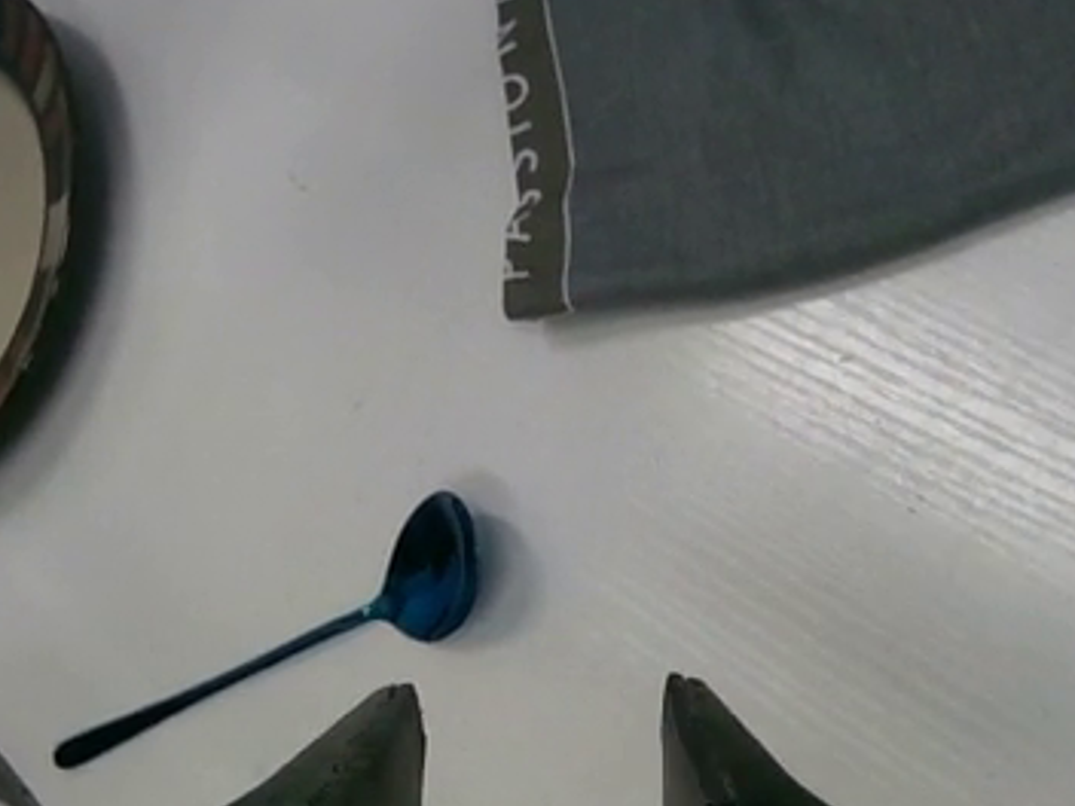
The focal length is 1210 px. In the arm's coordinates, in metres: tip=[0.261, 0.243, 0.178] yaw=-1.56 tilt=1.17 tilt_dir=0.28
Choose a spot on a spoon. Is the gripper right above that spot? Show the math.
Spoon: pixel (432, 581)
Going straight down, the gripper lands at: (910, 755)
Error right in the image ~ -0.125 m
Error up in the image ~ 0.051 m
Image right, in the arm's axes = (cos(yaw), sin(yaw)) = (cos(-1.56), sin(-1.56)) = (0.011, -1.000)
Image up, in the arm's axes = (-sin(yaw), cos(yaw)) = (1.000, 0.011)
Move = error right * image right + error up * image up = -0.125 * (0.011, -1.000) + 0.051 * (1.000, 0.011) = (0.050, 0.126) m
Goal = tip + move = (0.261, 0.243) + (0.050, 0.126) = (0.311, 0.369) m
Distance to move = sqrt(0.050**2 + 0.126**2) = 0.136 m
Lined up (within 0.02 m)? 0.136 >= 0.02, so no
